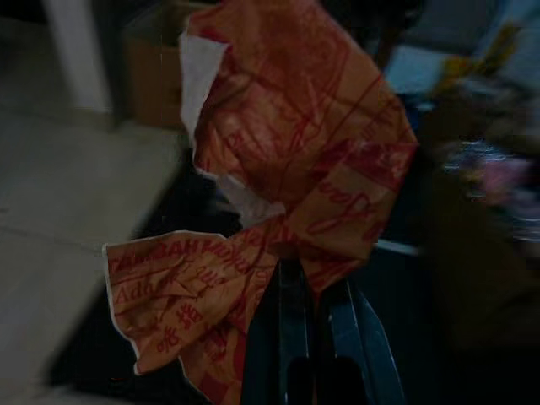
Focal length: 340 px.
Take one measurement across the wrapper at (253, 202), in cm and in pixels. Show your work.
Physical size ≈ 12.0 cm
Edges: (185, 376), (328, 16)
Size in pixels = √((328 - 185)² + (376 - 16)²) = 387 px
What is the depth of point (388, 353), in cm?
6.8
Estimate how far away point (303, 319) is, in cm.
7.3
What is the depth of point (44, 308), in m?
0.817
